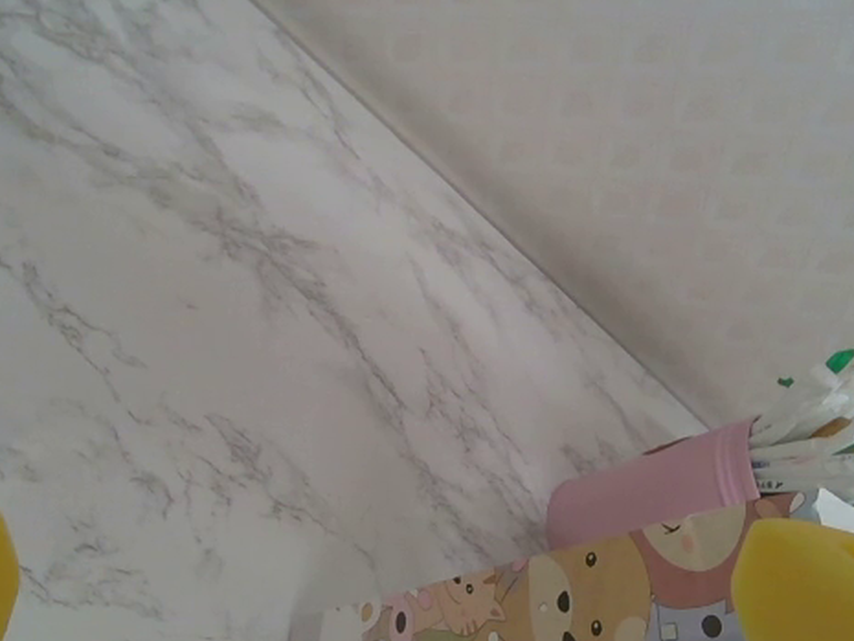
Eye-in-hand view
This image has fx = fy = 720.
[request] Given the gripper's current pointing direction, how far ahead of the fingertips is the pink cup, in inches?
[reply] Approximately 11.1 in
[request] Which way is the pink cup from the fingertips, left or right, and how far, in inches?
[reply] 7.9 in right
